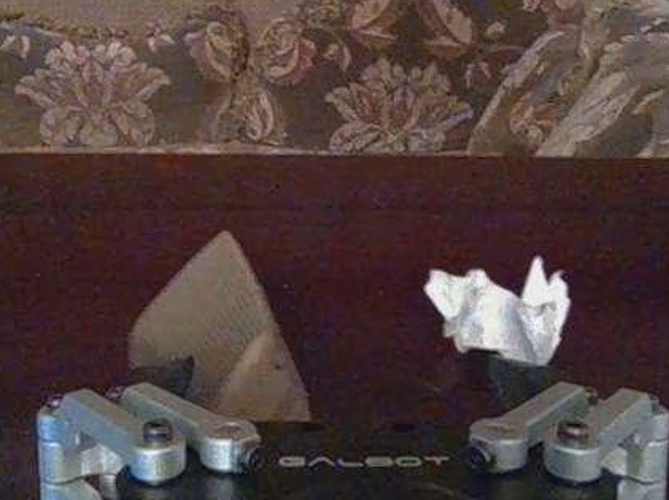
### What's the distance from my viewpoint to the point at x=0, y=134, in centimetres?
It's roughly 129.5 centimetres from the lens.

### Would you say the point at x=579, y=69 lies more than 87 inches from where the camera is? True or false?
False.

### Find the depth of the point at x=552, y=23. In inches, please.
I'd estimate 49.2 inches.

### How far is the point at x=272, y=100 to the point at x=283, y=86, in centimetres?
That's roughly 3.9 centimetres.

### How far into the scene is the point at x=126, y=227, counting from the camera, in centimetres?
Its depth is about 36.6 centimetres.

